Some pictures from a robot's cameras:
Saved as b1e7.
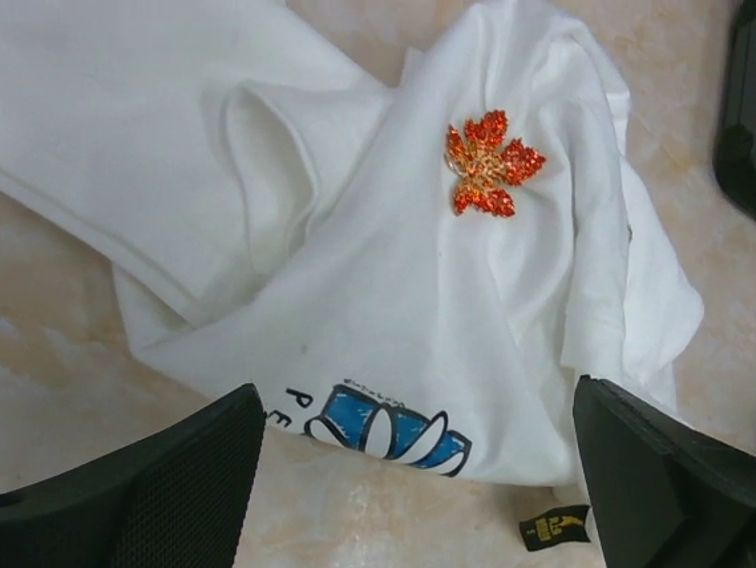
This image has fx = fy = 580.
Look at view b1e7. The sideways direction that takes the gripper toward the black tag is right.
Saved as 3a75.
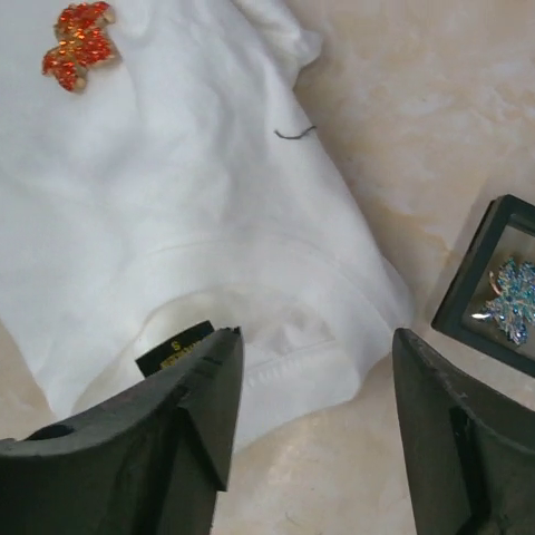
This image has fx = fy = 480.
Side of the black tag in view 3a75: left.
